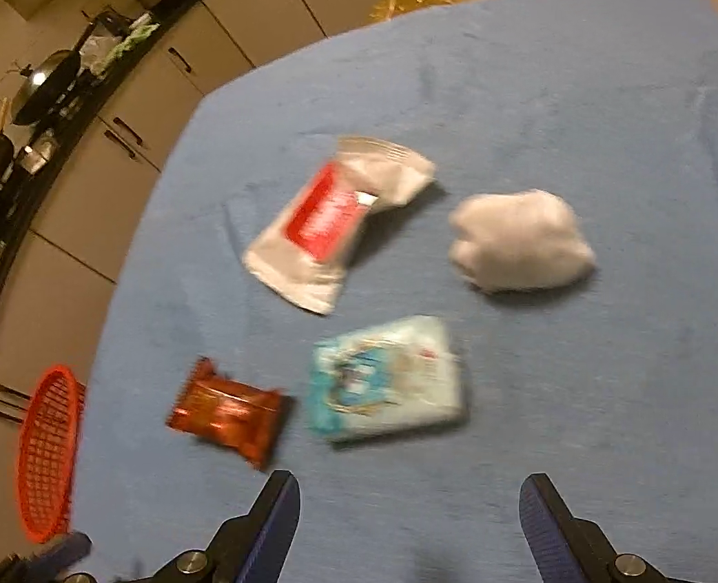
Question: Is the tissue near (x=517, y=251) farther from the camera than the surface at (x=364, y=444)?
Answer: nope

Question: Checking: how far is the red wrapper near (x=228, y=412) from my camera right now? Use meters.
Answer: 0.226 m

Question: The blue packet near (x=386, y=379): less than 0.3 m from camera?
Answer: yep

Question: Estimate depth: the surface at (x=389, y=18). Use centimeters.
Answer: 66.1 cm

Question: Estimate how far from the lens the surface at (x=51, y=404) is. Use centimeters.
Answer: 43.2 cm

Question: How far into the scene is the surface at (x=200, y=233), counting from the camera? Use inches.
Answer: 14.6 in

